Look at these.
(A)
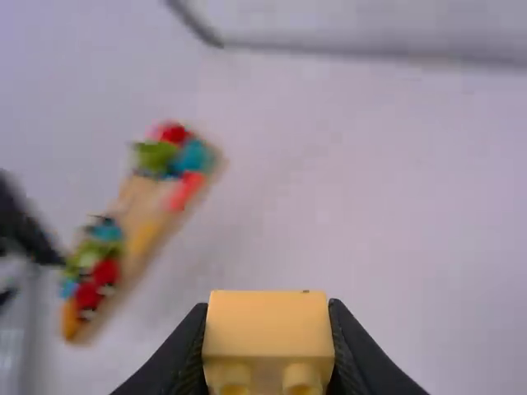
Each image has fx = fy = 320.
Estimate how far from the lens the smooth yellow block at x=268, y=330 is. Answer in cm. 8.0
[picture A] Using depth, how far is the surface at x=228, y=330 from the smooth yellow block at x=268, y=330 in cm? 1.0
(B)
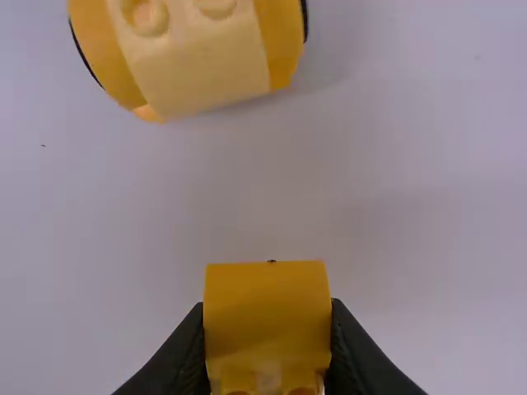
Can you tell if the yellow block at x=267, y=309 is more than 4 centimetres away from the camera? Yes
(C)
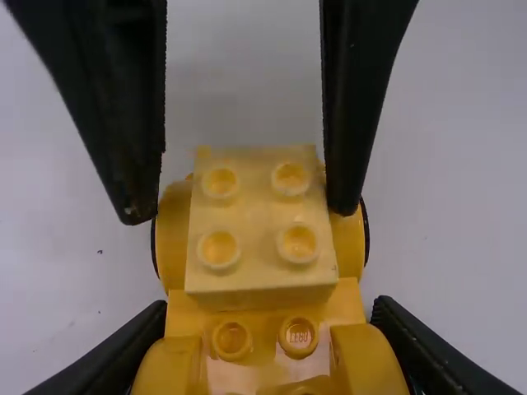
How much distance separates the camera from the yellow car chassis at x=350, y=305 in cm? 8.4
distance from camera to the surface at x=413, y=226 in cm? 11.8
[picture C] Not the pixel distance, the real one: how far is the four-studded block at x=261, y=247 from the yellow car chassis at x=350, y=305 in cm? 2.9
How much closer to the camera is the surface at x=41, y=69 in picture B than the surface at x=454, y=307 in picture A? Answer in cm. 11.1
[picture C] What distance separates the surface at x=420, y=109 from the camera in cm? 15.0
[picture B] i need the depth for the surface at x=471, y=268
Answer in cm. 14.3
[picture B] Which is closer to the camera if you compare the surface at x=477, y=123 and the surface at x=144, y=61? surface at x=144, y=61
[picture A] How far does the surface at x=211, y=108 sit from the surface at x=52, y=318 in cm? 51.9
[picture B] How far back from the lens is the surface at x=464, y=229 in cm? 13.6
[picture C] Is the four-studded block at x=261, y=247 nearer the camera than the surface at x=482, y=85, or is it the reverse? four-studded block at x=261, y=247
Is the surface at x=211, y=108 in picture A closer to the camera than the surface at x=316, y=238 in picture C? No
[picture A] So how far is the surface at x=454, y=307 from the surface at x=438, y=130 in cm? 16.3
